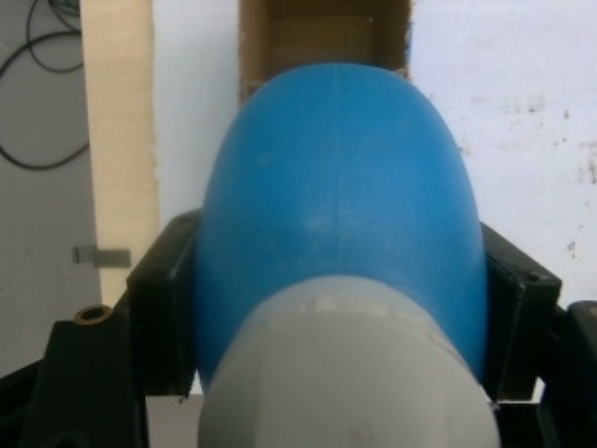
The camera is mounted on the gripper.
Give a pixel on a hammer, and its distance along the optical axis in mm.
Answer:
I'd need a view that shows the hammer, and this one doesn't.
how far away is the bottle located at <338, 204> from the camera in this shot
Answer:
about 72 mm
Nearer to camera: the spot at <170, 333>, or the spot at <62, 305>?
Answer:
the spot at <170, 333>
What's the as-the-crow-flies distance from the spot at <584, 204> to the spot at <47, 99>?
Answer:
about 1236 mm
